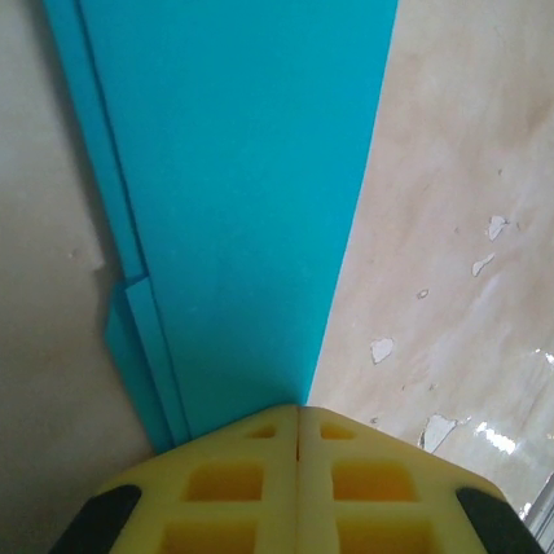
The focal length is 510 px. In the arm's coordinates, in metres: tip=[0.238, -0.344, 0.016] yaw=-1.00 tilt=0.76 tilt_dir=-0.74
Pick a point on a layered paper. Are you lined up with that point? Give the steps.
Layered paper: pixel (237, 153)
Spot straight below the gripper: (289, 428)
Gap right in the image ≈ -0.011 m
Gap up in the image ≈ 0.051 m
Image right, in the arm's axes = (cos(yaw), sin(yaw)) = (cos(-1.00), sin(-1.00)) = (0.540, -0.841)
Image up, in the arm's axes = (-sin(yaw), cos(yaw)) = (0.841, 0.540)
Move = gap right · image right + gap up · image up = -0.011 · (0.540, -0.841) + 0.051 · (0.841, 0.540) = (0.037, 0.037) m
Goal = tip + move = (0.238, -0.344) + (0.037, 0.037) = (0.275, -0.307) m
Length of the move = √(0.037² + 0.037²) = 0.052 m
Lined up (within 0.02 m)? 0.052 ≥ 0.02, so no
